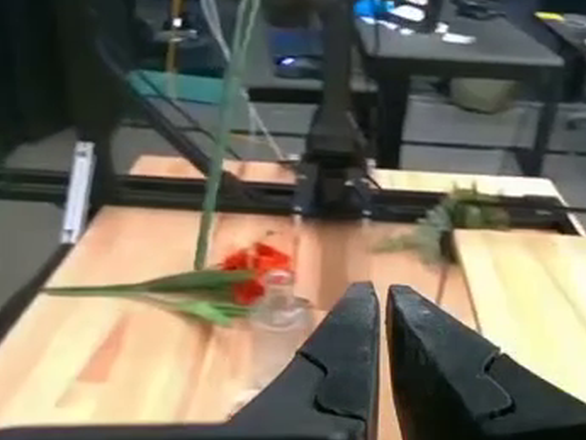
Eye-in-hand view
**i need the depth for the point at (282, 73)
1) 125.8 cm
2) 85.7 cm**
1

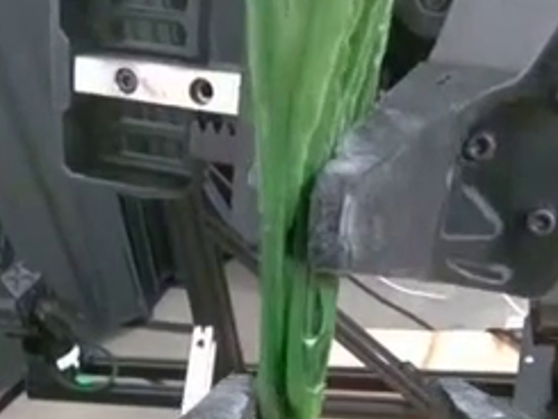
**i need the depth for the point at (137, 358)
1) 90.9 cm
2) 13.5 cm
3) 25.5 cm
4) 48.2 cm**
1

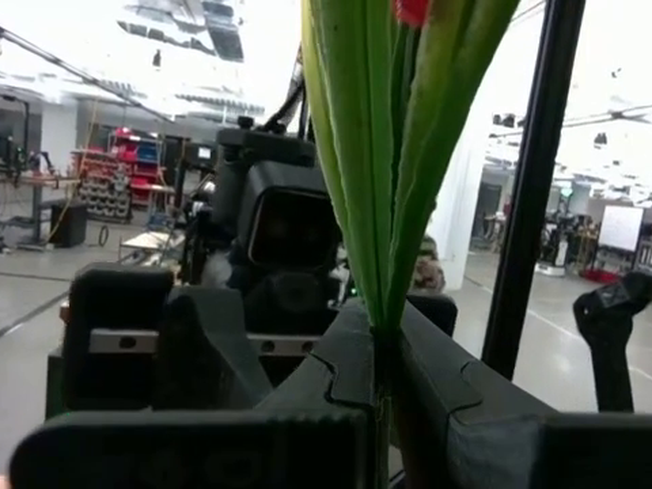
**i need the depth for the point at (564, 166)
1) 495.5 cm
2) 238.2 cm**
1

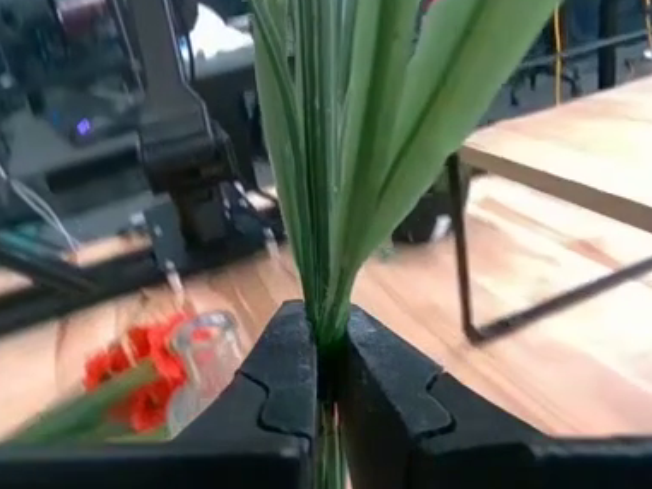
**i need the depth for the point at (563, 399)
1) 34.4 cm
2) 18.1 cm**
1

